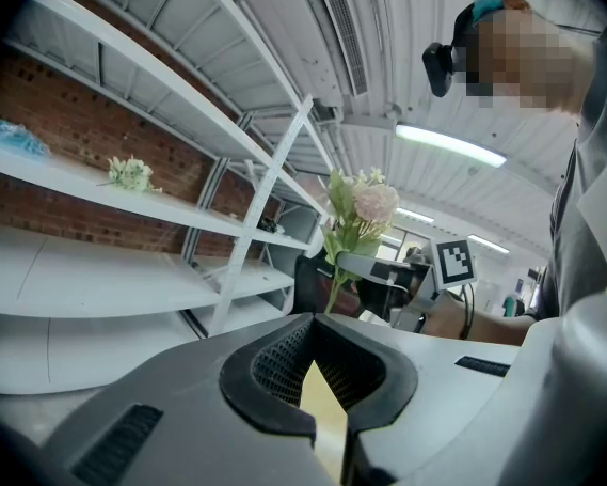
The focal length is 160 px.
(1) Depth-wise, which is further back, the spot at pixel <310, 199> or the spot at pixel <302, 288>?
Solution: Ranking the spot at pixel <310, 199> and the spot at pixel <302, 288> by depth, the farther comes out as the spot at pixel <310, 199>.
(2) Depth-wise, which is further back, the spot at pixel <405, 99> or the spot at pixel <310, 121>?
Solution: Ranking the spot at pixel <405, 99> and the spot at pixel <310, 121> by depth, the farther comes out as the spot at pixel <310, 121>.
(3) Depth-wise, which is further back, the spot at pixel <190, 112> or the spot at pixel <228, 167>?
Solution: Ranking the spot at pixel <190, 112> and the spot at pixel <228, 167> by depth, the farther comes out as the spot at pixel <228, 167>.
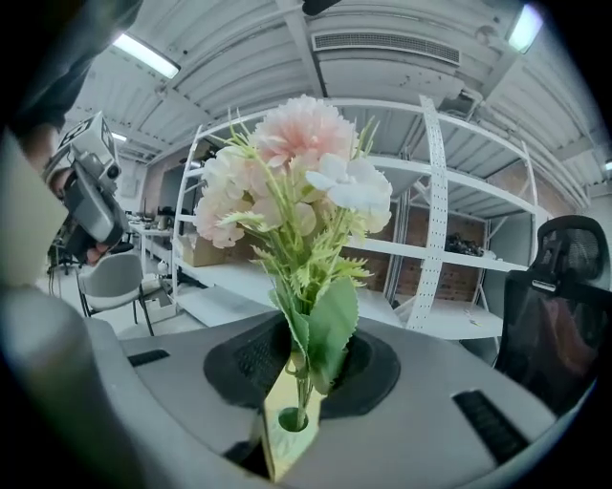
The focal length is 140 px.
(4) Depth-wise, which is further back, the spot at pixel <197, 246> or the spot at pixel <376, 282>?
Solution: Ranking the spot at pixel <197, 246> and the spot at pixel <376, 282> by depth, the farther comes out as the spot at pixel <376, 282>.
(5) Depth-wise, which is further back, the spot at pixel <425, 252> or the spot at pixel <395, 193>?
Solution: Ranking the spot at pixel <425, 252> and the spot at pixel <395, 193> by depth, the farther comes out as the spot at pixel <395, 193>.
